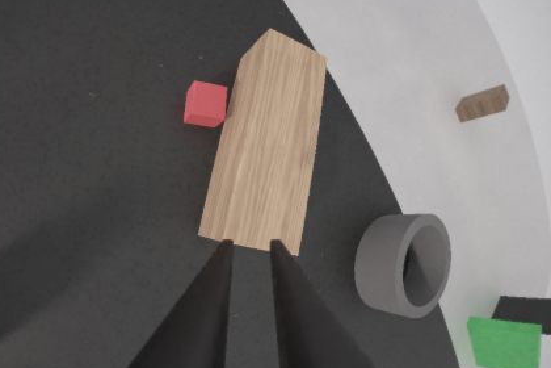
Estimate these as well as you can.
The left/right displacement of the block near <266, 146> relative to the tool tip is 1 cm right.
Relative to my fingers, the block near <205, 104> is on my left.
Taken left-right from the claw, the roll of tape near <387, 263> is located 11 cm right.
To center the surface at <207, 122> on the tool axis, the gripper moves 3 cm left and 3 cm up.
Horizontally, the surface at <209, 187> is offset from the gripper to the left.
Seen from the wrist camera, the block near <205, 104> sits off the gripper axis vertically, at 5 cm up.
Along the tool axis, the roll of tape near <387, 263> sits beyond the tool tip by 10 cm.
